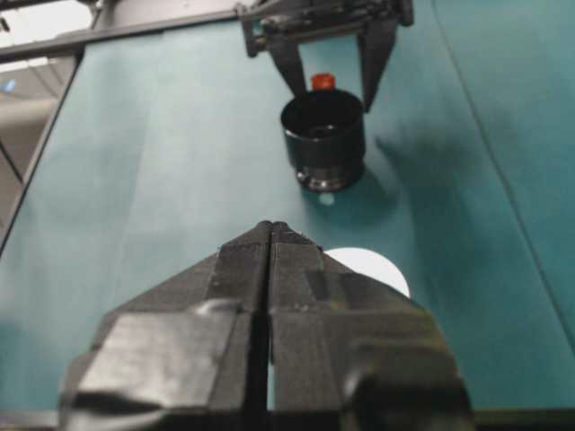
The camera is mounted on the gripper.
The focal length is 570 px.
[INFO] the holder breadth: 6.7 centimetres
[INFO] the holder distance to camera: 45.3 centimetres
